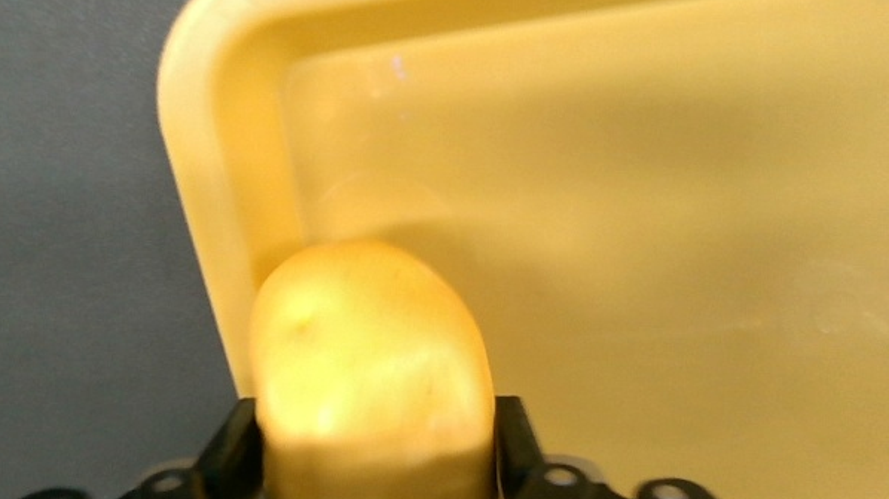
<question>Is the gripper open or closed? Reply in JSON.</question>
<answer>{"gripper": "closed around an object"}</answer>
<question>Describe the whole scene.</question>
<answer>A yellow tray with rounded corners rests on a dark grey surface and fills most of the view. At the bottom, black gripper jaws are on either side of a shiny, rounded yellow object near the tray's left edge. The picture is slightly blurry.</answer>
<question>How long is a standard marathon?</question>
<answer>A standard marathon is about 42.2 kilometres long.</answer>
<question>In the gripper's camera frame: up or down to point at the potato located at (370, 343)?</question>
<answer>up</answer>
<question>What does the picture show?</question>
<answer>A smooth, rounded yellow object, possibly a potato, sits between black gripper jaws over a yellow tray.</answer>
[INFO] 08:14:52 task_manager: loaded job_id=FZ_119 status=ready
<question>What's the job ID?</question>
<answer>FZ_119</answer>
